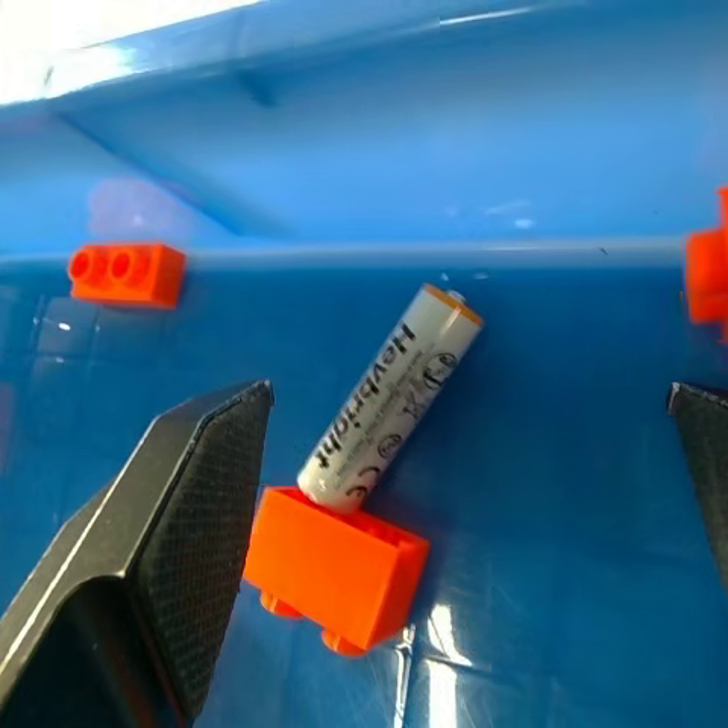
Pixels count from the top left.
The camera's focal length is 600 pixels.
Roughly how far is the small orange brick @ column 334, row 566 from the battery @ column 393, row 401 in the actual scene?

4 cm

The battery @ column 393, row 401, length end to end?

5 cm

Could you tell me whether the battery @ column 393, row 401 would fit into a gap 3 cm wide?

Yes

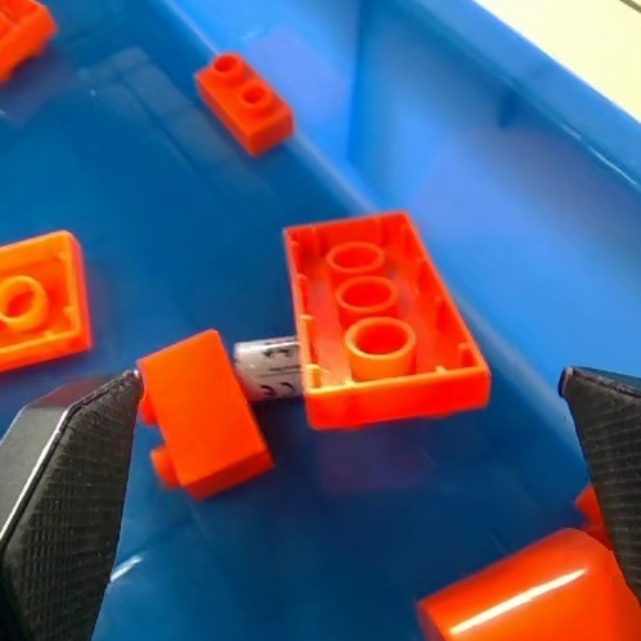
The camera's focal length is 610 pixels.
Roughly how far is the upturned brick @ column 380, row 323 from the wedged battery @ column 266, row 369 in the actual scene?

3 cm

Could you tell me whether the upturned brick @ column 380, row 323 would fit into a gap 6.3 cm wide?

Yes

